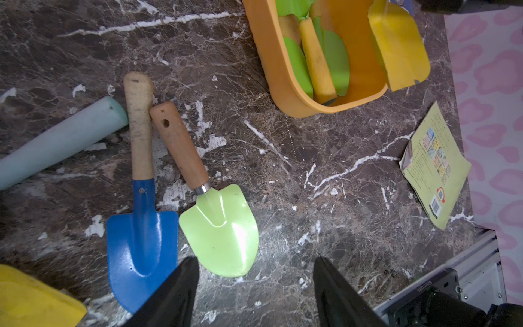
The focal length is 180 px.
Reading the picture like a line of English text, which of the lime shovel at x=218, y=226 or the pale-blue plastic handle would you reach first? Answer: The pale-blue plastic handle.
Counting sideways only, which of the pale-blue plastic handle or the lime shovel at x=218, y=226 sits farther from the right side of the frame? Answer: The pale-blue plastic handle.
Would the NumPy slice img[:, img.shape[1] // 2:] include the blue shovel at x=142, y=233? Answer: No.
